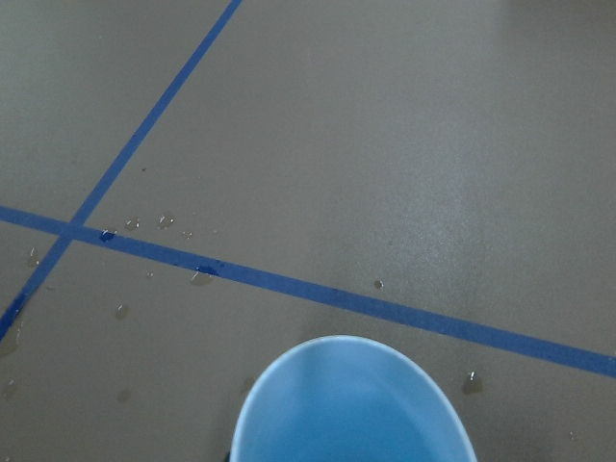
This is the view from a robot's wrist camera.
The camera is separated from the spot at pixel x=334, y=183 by 27.8 cm.
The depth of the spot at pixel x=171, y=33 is 38.2 cm.
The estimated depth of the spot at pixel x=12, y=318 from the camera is 24.6 cm.
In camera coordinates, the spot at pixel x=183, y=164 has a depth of 29.8 cm.
